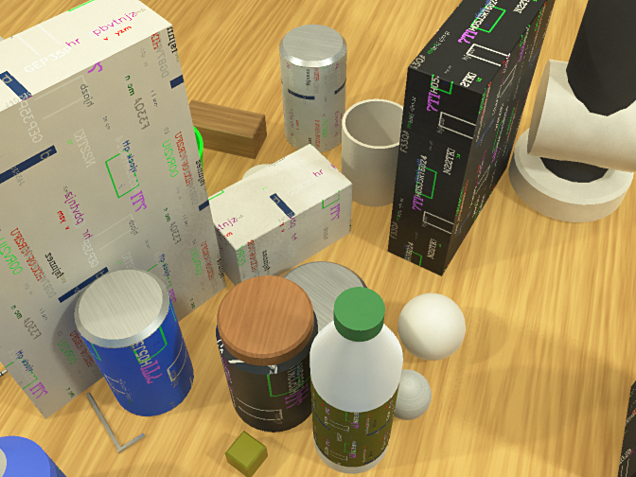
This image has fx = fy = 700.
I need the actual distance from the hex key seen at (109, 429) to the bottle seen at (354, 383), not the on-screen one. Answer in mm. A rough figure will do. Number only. 240
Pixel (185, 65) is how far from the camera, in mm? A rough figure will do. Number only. 846
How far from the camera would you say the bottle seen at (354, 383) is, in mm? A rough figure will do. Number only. 428
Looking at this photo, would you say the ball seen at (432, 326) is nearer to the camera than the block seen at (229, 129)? Yes.
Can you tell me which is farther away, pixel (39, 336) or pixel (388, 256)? pixel (388, 256)
